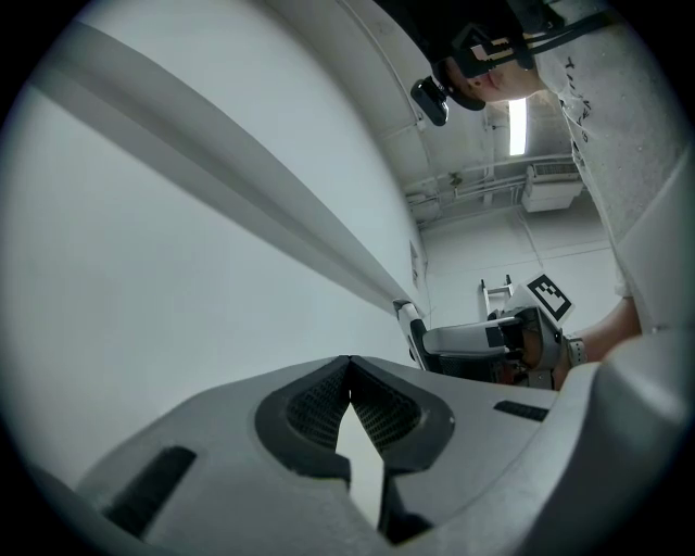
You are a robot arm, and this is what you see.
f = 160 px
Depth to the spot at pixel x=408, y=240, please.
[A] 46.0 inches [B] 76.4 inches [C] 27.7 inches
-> B
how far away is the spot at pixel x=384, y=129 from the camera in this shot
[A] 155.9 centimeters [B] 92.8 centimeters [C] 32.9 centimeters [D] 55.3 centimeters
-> A
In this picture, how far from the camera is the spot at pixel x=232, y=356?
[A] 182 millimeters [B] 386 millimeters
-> B
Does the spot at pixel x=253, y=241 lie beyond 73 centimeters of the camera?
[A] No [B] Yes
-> A
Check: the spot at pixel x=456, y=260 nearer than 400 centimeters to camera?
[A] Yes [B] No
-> A
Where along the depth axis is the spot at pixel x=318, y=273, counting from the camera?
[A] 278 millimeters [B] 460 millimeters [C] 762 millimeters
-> C
